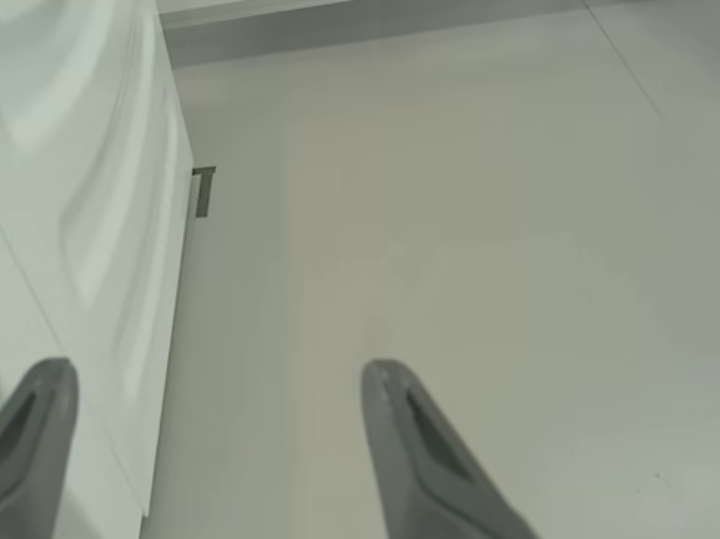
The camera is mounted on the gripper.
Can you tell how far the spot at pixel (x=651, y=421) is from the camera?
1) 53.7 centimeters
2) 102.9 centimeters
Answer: 1)
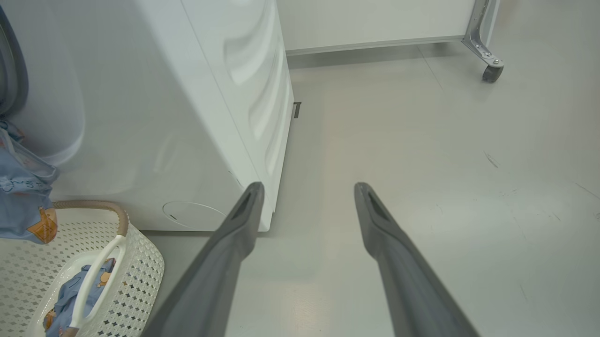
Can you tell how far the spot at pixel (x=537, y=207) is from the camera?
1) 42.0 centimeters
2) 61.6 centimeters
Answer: 1)
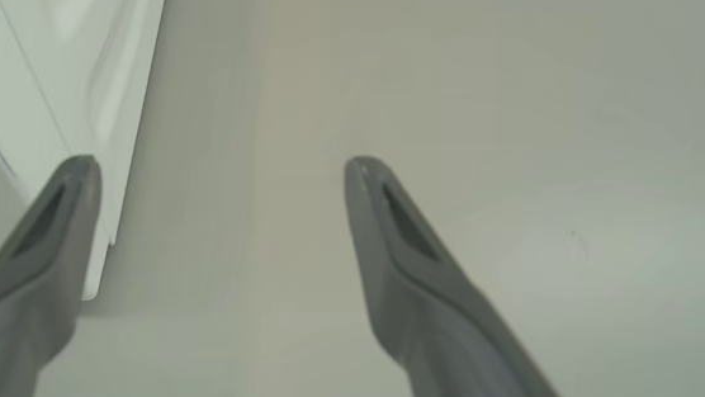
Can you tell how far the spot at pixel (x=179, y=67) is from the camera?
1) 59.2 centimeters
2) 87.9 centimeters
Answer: 1)
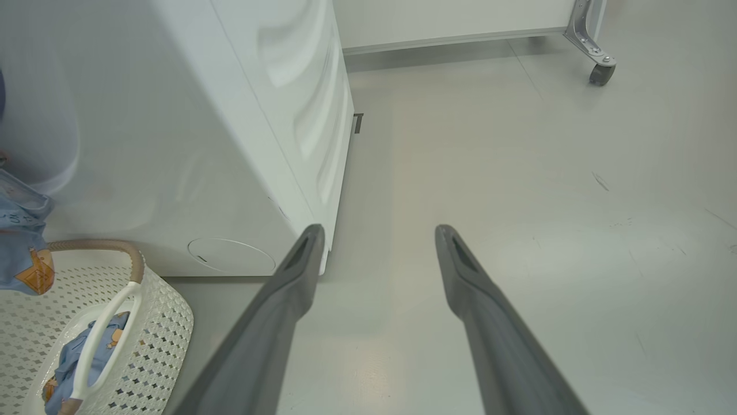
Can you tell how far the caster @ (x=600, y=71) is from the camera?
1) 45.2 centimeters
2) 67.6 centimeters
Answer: 2)
